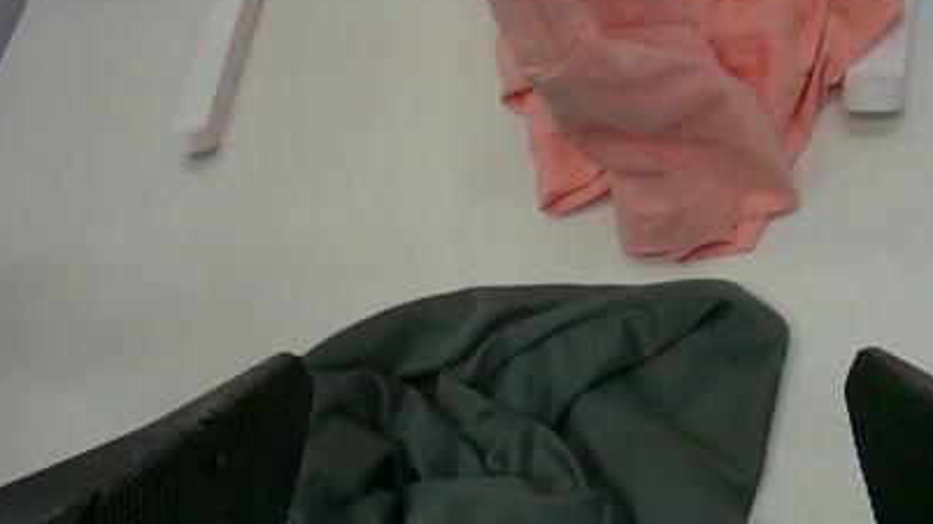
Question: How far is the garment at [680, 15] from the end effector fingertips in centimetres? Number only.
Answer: 31.0

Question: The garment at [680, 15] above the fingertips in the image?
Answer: yes

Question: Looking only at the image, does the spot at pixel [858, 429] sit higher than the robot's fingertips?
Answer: no

